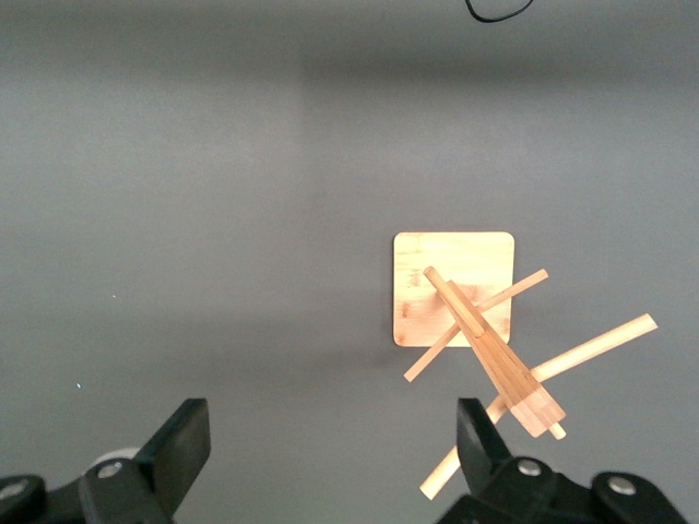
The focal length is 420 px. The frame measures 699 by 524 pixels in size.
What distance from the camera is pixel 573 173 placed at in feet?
1.834

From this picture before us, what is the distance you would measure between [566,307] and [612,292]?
65mm

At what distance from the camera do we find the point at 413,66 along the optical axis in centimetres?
55.0

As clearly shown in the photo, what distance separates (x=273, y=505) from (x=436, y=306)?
1.326ft

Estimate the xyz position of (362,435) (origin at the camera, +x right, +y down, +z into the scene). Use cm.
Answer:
(1.4, 25.6, 62.9)

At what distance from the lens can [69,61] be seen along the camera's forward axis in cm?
57.1

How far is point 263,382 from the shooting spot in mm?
624

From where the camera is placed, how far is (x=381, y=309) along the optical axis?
0.599 metres

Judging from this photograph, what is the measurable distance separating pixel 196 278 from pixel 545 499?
580 millimetres

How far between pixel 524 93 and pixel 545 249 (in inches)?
8.21

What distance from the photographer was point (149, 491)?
0.311ft

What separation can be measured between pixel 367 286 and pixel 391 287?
3.4cm

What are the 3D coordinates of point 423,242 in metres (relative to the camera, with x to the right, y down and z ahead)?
(0.096, -0.028, 0.575)

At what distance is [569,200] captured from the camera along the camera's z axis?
56.4cm

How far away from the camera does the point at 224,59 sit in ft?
1.839

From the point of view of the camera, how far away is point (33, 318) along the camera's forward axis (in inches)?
24.73

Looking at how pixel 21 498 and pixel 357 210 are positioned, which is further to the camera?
pixel 357 210

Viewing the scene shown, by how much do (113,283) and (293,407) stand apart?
322 mm

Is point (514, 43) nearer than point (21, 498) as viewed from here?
No

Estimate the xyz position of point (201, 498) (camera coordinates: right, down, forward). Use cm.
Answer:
(-23.7, 36.9, 65.8)

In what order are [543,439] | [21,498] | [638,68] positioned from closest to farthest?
[21,498], [638,68], [543,439]

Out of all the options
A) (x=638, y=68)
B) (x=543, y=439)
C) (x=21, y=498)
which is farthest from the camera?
(x=543, y=439)

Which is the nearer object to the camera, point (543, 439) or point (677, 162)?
point (677, 162)
